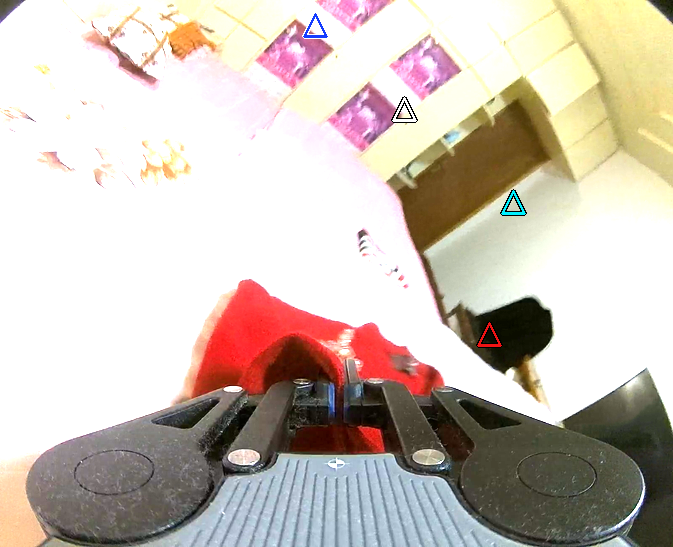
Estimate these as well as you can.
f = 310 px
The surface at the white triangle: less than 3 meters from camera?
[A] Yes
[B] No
[A]

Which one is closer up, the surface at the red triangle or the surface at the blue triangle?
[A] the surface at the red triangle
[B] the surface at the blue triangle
[B]

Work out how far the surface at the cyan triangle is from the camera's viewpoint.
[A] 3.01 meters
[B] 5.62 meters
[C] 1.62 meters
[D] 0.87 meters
[A]

